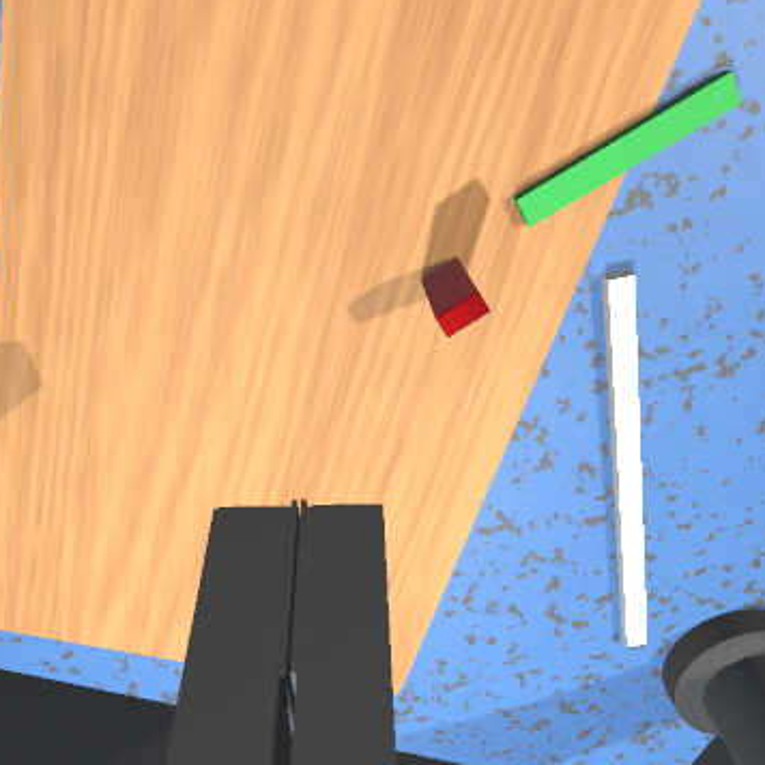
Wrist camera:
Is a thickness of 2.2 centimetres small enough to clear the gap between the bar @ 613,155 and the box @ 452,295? yes
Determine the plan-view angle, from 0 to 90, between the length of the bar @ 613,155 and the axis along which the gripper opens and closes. about 30°
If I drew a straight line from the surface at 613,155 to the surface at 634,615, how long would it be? about 25.8 centimetres
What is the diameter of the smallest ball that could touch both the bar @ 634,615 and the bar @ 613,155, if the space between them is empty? about 4.0 centimetres
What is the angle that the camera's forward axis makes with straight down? about 25°
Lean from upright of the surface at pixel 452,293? about 1°
